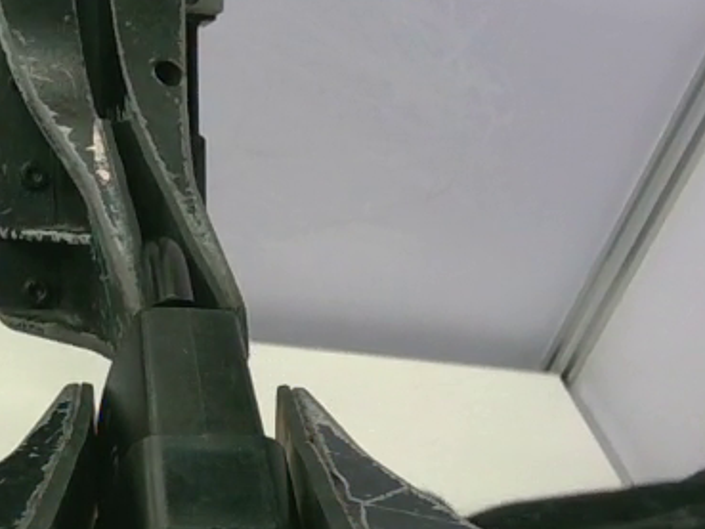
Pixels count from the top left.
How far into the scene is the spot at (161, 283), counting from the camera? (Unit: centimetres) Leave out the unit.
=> 15.2
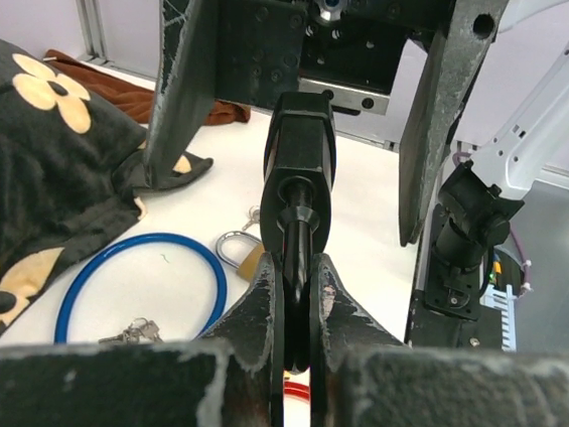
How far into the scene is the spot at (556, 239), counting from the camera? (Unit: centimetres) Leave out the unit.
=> 64.8
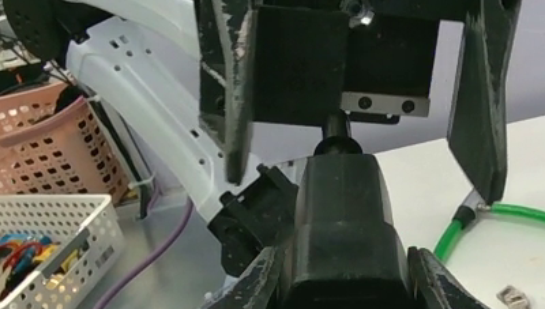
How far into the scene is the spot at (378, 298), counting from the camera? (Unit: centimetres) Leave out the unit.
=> 10.1
